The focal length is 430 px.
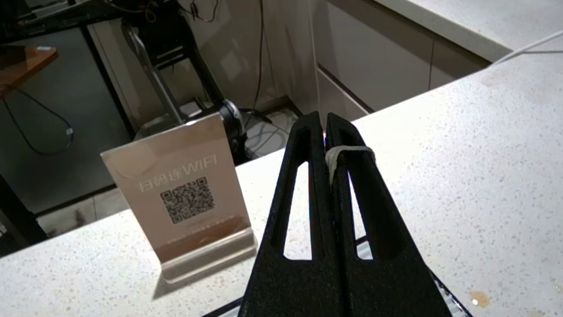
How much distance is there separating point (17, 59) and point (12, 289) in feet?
2.430

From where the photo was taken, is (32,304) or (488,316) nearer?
(488,316)

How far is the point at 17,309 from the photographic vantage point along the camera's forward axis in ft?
1.433

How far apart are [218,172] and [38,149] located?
1437 millimetres

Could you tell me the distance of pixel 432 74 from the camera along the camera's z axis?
0.908 m

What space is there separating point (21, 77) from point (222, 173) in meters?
0.770

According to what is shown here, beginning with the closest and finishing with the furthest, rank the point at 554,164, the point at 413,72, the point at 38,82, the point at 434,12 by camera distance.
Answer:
the point at 554,164 → the point at 434,12 → the point at 413,72 → the point at 38,82

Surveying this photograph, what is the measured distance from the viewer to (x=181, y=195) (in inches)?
15.78

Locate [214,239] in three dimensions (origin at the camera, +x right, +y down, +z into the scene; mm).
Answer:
(-69, 86, 452)

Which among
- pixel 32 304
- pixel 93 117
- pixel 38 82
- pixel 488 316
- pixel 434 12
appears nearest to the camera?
pixel 488 316

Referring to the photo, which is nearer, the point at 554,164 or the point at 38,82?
the point at 554,164

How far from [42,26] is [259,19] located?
0.831 metres

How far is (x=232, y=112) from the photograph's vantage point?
127.6cm

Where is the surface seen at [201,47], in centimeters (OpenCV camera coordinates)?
(-30.9, -42.9, 165.1)

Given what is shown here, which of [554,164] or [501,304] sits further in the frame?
[554,164]

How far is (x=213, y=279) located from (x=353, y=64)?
947 millimetres

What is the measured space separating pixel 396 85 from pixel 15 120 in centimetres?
128.0

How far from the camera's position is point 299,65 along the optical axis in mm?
1666

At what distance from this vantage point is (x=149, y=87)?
1652 mm

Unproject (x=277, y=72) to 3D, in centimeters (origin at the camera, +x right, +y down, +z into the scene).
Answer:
(-1.4, -37.8, 187.7)

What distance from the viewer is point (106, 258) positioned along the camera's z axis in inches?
18.51

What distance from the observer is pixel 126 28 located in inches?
48.32

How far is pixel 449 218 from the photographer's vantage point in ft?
1.458
